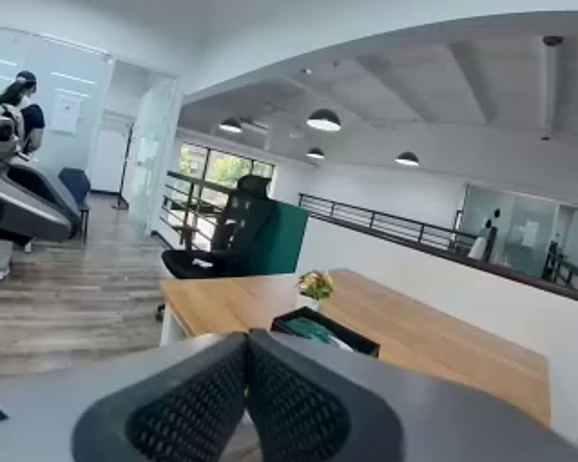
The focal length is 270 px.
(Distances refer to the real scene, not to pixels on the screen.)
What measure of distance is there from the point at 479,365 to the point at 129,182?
17.429 ft

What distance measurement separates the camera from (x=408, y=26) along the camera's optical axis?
125.4 cm

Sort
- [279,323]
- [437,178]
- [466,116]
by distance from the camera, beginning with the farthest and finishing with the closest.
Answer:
[437,178] → [466,116] → [279,323]

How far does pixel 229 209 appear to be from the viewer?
2256 mm

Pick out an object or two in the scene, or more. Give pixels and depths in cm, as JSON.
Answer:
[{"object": "box", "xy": [321, 332], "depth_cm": 56.8}]

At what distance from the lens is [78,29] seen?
2.211 m

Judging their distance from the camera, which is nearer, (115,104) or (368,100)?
(115,104)

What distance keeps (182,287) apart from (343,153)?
646.9 centimetres

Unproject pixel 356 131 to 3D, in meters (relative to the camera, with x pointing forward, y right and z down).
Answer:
(6.601, 1.738, -2.482)

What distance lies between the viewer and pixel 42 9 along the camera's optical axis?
1.818m

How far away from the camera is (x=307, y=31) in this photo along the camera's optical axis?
1830 millimetres

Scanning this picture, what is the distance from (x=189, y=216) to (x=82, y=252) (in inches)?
54.63

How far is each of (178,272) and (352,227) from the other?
1.152 metres

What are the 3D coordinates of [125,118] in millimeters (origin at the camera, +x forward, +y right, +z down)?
(4145, -2937, -2007)

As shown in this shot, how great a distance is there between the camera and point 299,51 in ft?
6.196

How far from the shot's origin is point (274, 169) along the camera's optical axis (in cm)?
650.1

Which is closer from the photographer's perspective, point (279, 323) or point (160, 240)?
point (279, 323)

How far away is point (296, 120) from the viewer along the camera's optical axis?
20.061 ft
